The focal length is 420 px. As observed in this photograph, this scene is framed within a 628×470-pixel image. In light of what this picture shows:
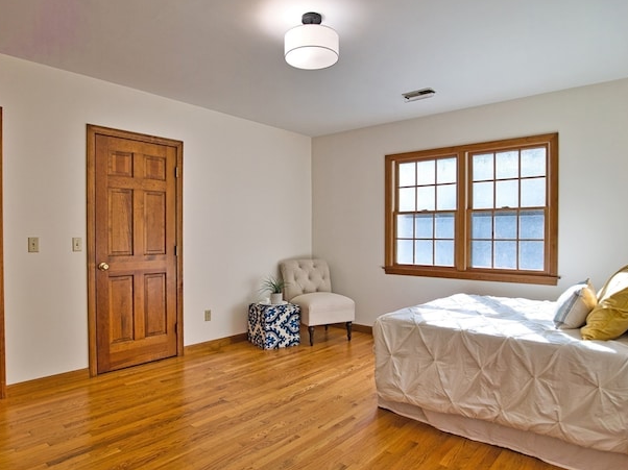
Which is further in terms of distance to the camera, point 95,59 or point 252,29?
point 95,59

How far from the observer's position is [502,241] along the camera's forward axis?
421 cm

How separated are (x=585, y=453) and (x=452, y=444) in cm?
68

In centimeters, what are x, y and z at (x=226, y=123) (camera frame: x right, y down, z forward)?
(-96, -123, 462)

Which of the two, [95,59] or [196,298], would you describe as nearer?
[95,59]

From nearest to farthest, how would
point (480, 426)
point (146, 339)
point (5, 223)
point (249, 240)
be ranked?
point (480, 426)
point (5, 223)
point (146, 339)
point (249, 240)

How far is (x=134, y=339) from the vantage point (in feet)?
12.6

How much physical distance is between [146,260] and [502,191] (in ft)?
11.7

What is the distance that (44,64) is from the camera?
328 centimetres

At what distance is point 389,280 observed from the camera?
16.3 ft

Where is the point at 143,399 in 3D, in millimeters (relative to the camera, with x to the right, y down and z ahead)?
(-1268, 1226, 3103)

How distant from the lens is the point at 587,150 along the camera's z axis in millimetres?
3660

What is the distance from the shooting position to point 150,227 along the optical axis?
3981 mm

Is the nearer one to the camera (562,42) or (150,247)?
(562,42)

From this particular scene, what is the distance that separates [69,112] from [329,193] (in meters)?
3.06

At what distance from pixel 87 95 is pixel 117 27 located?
3.70 feet

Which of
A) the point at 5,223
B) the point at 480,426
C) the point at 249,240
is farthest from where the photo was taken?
the point at 249,240

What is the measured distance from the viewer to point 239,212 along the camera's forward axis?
476 cm

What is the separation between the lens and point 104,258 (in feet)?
12.0

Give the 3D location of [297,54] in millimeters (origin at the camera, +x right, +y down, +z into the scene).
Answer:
(-97, -1088, 2518)

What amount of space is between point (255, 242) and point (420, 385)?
111 inches

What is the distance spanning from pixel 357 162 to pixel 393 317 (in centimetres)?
279

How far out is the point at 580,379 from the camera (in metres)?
2.15
